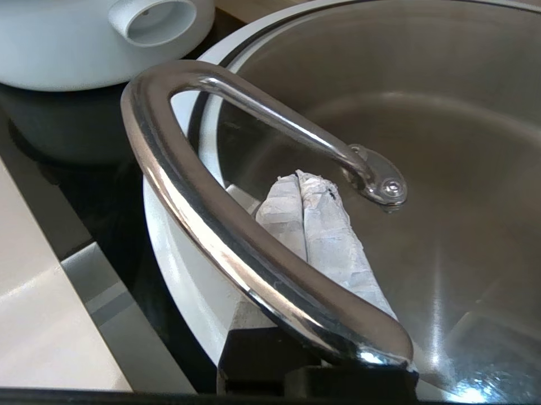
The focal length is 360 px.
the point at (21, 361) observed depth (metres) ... 0.22
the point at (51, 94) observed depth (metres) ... 0.41
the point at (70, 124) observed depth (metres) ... 0.38
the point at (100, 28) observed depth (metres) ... 0.36
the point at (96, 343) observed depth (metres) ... 0.23
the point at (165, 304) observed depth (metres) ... 0.25
